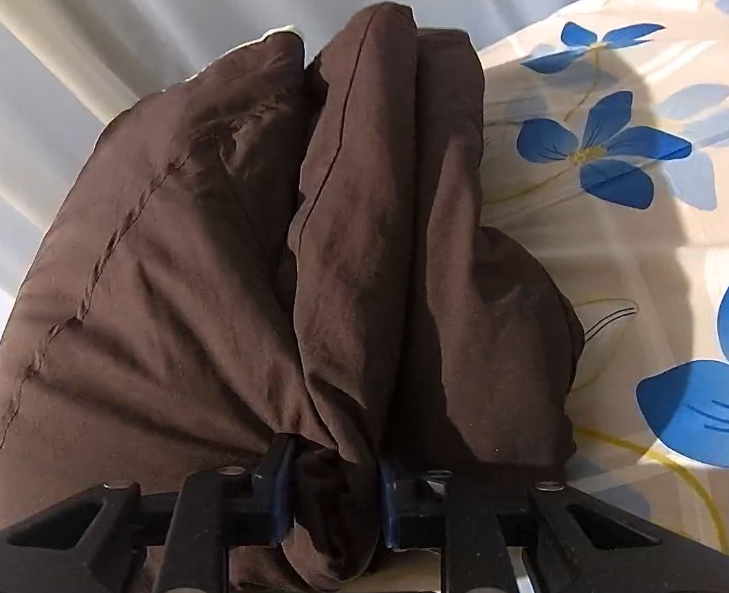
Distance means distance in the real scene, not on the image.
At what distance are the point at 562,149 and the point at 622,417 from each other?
6.26 inches

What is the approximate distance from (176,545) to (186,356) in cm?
9.7

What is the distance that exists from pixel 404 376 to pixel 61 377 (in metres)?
0.132

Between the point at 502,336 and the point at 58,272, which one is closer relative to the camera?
the point at 502,336

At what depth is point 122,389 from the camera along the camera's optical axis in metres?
0.161

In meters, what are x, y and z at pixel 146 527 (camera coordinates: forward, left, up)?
(0.079, 0.039, -0.041)

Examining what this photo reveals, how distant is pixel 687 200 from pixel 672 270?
1.56 inches

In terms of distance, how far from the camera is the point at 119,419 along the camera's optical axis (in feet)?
0.516

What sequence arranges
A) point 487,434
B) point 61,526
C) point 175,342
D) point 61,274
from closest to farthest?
point 61,526
point 487,434
point 175,342
point 61,274

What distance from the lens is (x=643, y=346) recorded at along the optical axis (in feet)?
0.524

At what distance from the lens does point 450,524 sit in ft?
0.244

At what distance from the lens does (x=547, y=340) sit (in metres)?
0.126

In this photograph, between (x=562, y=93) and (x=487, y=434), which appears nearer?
(x=487, y=434)

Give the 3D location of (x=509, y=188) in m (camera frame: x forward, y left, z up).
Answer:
(0.257, -0.076, 0.057)

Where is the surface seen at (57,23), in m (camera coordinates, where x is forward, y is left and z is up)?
(0.421, 0.323, 0.304)

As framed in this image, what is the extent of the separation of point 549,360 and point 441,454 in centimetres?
3.7

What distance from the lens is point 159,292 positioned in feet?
0.552

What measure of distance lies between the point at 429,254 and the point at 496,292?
22 mm

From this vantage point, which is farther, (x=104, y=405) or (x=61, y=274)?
(x=61, y=274)

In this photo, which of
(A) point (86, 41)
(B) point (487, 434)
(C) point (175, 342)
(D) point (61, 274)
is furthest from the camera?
(A) point (86, 41)

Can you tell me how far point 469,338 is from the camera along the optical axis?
0.413 feet

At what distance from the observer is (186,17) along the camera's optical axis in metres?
0.472

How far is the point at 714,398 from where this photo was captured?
0.433 ft
